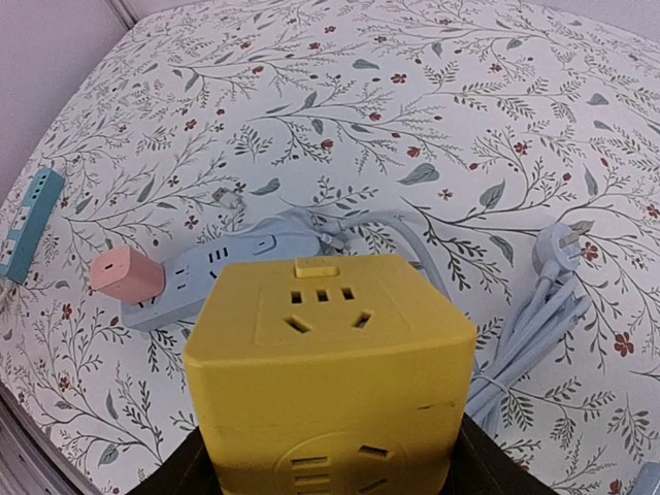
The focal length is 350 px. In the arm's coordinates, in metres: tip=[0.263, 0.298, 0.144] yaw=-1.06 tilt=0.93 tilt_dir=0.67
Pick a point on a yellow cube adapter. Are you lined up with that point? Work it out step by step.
Yellow cube adapter: pixel (330, 361)
Where the gripper would land, going straight down: (335, 426)
Offset right in the image: about 0.009 m
Offset up in the image: about 0.013 m
Image right, in the arm's axes = (cos(yaw), sin(yaw)) = (cos(-1.06), sin(-1.06)) = (0.489, -0.872)
Image up, in the arm's axes = (-sin(yaw), cos(yaw)) = (0.872, 0.489)
Move = offset right * image right + offset up * image up = 0.009 * (0.489, -0.872) + 0.013 * (0.872, 0.489) = (0.016, -0.001) m
New position = tip + move = (0.263, 0.298) + (0.016, -0.001) = (0.279, 0.297) m
Distance to move = sqrt(0.016^2 + (-0.001)^2) = 0.016 m
Lined up (within 0.02 m)? 0.016 < 0.02, so yes
